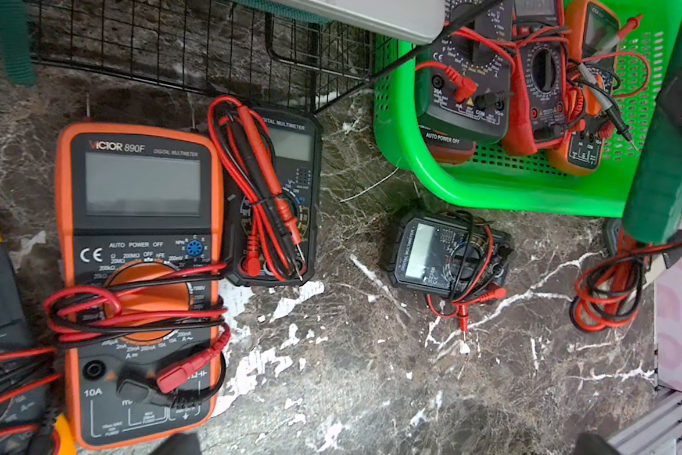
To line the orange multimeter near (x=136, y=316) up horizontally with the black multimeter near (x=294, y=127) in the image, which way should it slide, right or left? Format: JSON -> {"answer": "right"}
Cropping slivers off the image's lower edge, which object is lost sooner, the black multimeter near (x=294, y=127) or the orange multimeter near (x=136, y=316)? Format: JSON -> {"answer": "the orange multimeter"}
